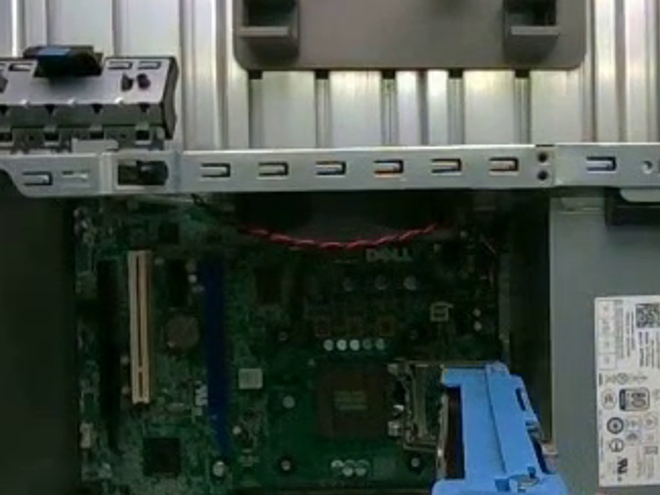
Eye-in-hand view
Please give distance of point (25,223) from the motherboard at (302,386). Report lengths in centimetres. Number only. 17.0
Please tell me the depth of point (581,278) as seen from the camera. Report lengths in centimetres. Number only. 31.4
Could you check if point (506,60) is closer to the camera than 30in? Yep
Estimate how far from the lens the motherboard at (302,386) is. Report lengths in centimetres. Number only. 47.1
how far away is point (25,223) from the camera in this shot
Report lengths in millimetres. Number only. 410
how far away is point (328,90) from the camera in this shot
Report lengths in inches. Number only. 18.9
